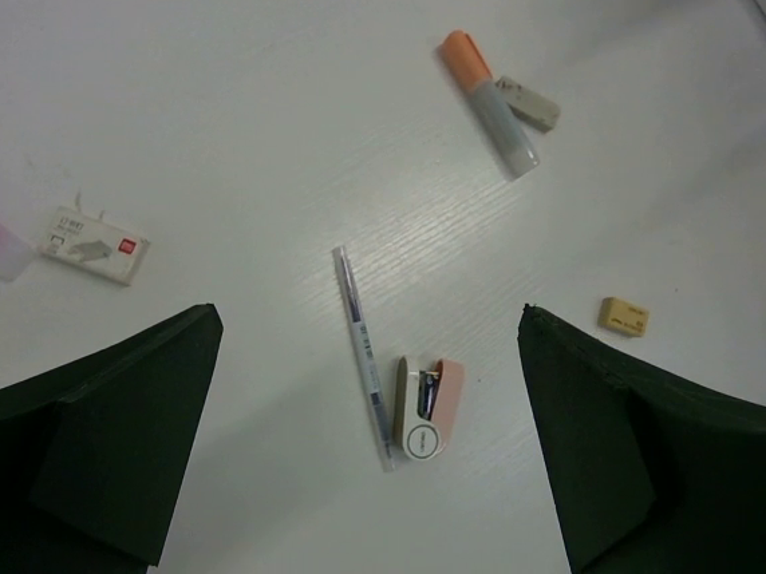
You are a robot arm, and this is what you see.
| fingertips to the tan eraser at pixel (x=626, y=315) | 0.309 meters |
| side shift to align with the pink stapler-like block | 0.034 meters right |
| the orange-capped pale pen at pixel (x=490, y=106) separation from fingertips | 0.284 meters |
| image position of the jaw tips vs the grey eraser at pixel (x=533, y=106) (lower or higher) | lower |
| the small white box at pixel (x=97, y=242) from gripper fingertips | 0.239 meters |
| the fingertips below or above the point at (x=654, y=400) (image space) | above |
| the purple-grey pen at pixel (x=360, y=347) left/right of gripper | left |
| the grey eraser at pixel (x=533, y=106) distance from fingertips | 0.309 meters |
